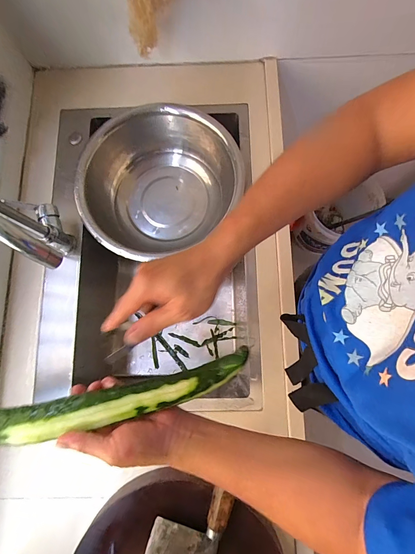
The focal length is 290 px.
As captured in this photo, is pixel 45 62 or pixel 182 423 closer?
pixel 182 423

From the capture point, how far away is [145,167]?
2.454 feet

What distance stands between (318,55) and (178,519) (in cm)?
99.6

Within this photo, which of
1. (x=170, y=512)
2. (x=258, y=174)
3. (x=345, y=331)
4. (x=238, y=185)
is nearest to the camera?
(x=345, y=331)

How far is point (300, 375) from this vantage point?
497mm

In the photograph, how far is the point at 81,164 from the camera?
637mm

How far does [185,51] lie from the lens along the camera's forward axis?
0.65 metres

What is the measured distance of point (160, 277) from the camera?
29.2 cm

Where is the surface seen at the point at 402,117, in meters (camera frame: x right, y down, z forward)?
(0.191, -0.157, 0.277)

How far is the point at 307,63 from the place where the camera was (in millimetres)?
692

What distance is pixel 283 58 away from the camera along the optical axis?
67.7 cm

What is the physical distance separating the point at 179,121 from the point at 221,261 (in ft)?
1.70

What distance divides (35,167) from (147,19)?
0.40m

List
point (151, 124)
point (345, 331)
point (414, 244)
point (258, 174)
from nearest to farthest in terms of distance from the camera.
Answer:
point (414, 244) → point (345, 331) → point (151, 124) → point (258, 174)

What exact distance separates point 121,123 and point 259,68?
36.9cm

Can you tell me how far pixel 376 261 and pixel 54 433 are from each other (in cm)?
40.2

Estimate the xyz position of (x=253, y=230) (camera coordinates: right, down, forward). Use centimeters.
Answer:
(4.9, -5.1, 30.8)

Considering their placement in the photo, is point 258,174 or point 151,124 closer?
point 151,124

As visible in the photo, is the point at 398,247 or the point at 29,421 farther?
the point at 29,421

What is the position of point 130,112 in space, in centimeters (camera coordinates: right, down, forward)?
(-17.7, -37.7, 65.3)

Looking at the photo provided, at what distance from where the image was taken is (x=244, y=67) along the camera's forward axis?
0.70 metres

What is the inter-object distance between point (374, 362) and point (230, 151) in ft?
1.73

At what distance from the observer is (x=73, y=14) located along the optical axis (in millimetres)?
586
